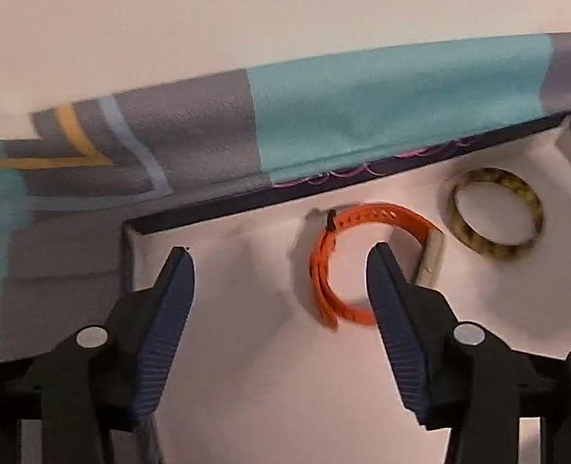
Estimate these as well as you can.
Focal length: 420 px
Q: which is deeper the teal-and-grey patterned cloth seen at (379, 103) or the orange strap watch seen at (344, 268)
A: The teal-and-grey patterned cloth
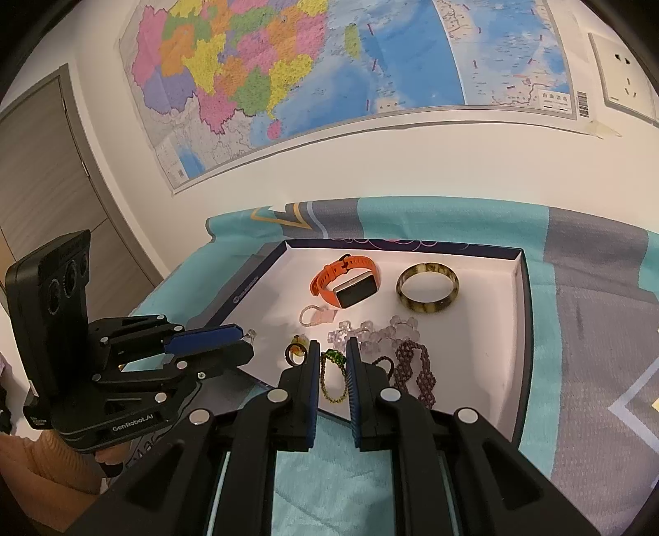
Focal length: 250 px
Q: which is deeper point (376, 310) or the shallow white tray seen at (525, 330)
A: Point (376, 310)
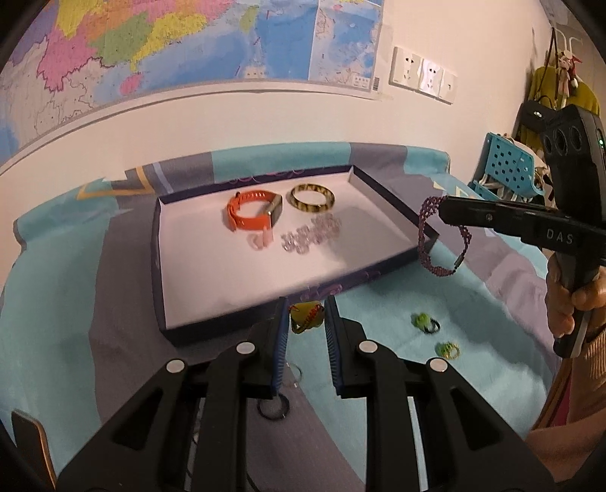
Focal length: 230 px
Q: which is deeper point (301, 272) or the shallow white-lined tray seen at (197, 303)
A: Point (301, 272)
